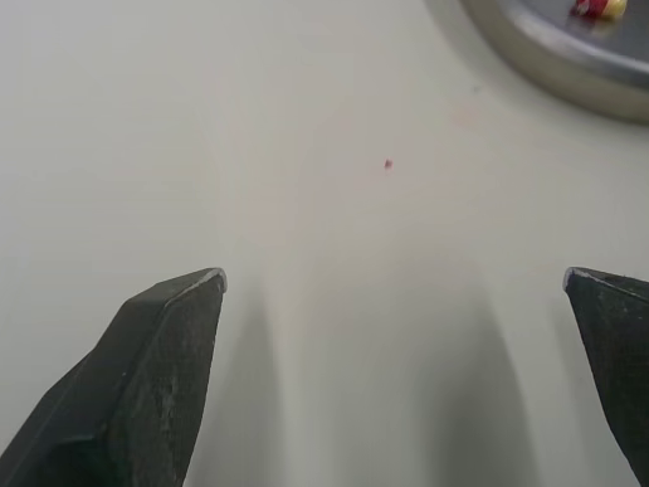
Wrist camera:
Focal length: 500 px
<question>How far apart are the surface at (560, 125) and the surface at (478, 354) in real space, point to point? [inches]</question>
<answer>I'd say 3.3 in.</answer>
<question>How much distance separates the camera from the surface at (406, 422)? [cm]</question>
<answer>Maybe 11.2 cm.</answer>
